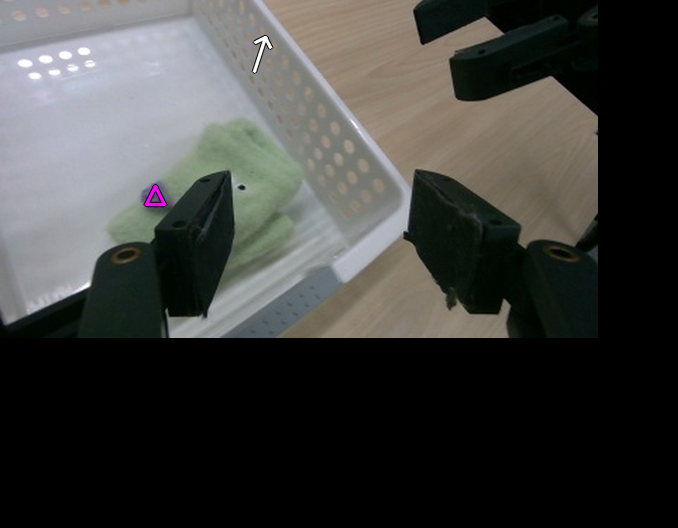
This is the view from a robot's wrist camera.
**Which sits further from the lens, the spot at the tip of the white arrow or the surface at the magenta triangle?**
the spot at the tip of the white arrow

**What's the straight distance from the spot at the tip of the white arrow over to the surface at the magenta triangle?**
0.133 m

